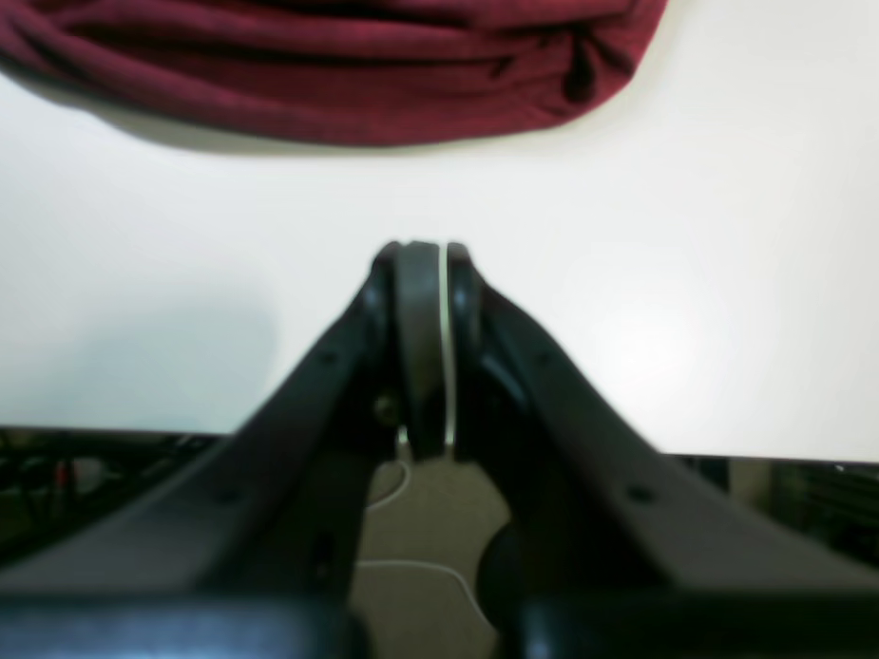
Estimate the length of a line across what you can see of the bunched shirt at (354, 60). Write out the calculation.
Real size ≈ 20.3 cm
Edge pixels: (13, 60), (640, 60)
Size in pixels = 640 − 13 = 627 px
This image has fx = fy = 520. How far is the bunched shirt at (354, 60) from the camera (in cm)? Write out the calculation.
Depth = focal length × real size / size in pixels = 520 × 20.3 / 627 = 16.8 cm
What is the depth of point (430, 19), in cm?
16.7
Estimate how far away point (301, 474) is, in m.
0.063
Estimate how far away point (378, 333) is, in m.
0.093
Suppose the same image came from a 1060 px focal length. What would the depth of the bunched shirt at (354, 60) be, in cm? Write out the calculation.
Depth = focal length × real size / size in pixels = 1060 × 20.3 / 627 = 34.3 cm
